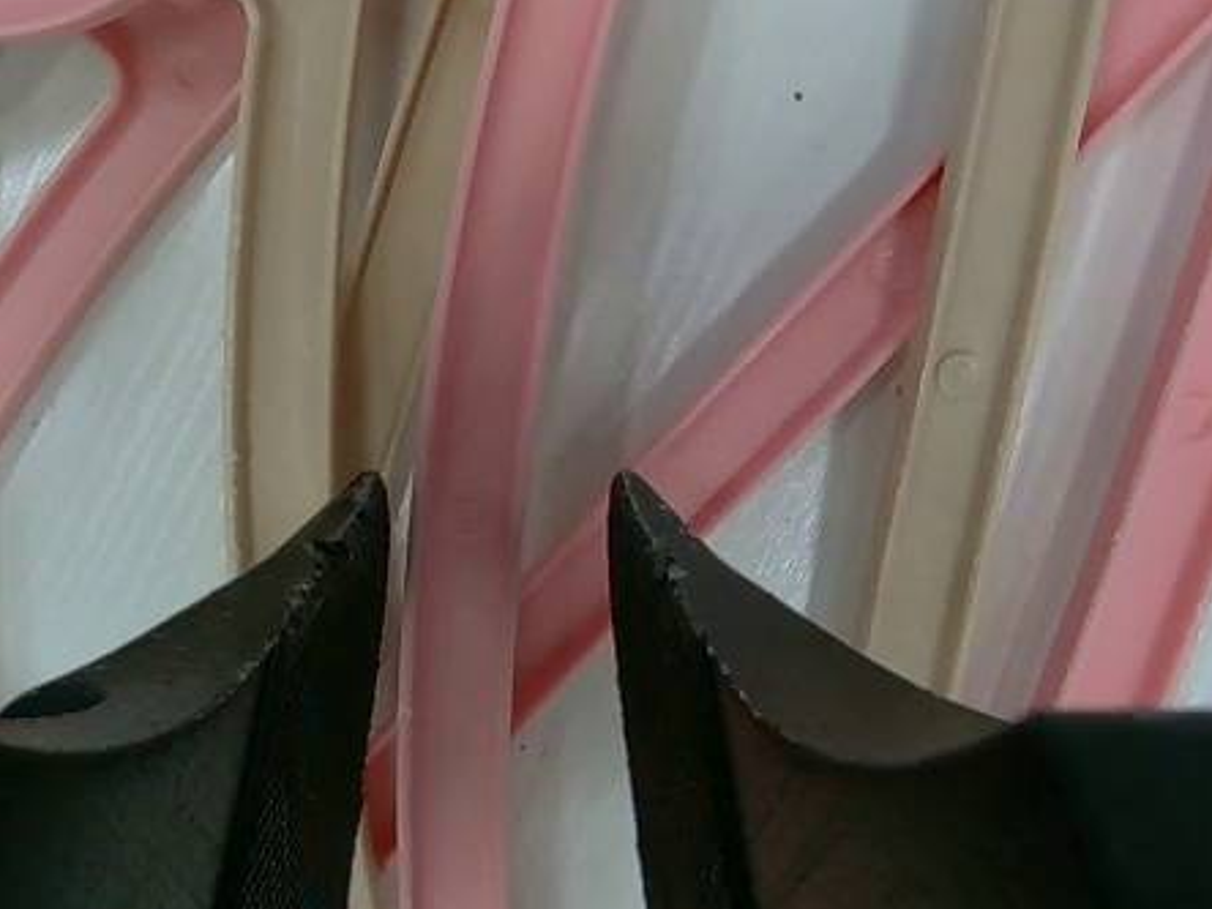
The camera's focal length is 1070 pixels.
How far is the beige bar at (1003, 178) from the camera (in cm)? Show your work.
True size ≈ 1.6 cm
Endpoints: (949, 168), (1064, 191)
Size in the image = √((1064 - 949)² + (191 - 168)²) = 117 px
Distance = focal length × true size / size in the image = 1070 × 1.6 / 117 = 14.6 cm
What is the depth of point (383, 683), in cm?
16.2
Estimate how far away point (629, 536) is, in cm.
12.2
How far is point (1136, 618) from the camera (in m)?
0.15
